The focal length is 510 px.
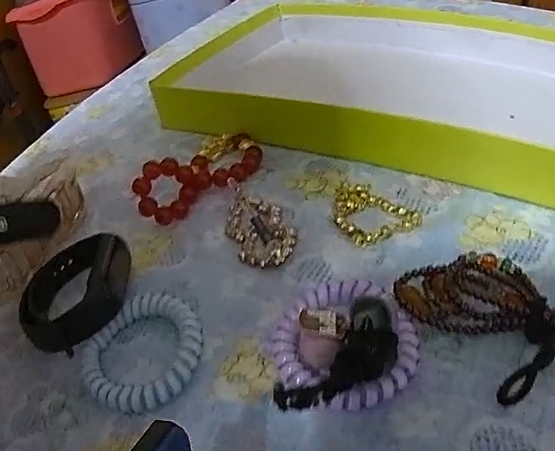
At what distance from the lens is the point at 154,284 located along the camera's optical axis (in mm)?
220

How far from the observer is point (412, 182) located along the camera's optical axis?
0.24 m

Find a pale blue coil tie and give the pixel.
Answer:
[142,354]

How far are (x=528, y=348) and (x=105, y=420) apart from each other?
0.16 metres

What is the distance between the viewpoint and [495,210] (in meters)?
0.21

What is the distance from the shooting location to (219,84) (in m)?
0.36

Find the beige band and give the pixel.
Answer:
(6, 272)

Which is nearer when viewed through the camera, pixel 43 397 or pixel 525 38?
pixel 43 397

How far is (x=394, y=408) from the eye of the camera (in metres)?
0.15

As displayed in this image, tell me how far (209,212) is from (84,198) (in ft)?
0.30

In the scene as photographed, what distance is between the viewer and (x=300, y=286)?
200mm

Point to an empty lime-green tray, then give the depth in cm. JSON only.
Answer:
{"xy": [391, 133], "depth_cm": 23.2}

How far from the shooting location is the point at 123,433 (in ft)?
0.55

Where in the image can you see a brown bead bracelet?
[473, 296]

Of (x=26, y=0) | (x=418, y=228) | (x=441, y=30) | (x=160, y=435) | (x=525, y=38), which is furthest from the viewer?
(x=26, y=0)

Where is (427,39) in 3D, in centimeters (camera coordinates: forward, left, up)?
(34.1, -10.3, 13.9)

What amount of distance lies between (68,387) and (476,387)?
15.8 cm

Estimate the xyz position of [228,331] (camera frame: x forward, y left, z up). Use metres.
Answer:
(0.191, 0.019, -0.040)

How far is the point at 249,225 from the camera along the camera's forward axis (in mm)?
234

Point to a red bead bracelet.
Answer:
(195, 186)

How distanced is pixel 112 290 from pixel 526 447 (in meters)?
0.16

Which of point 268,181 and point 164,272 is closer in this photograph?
point 164,272

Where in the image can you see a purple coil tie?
[342,386]
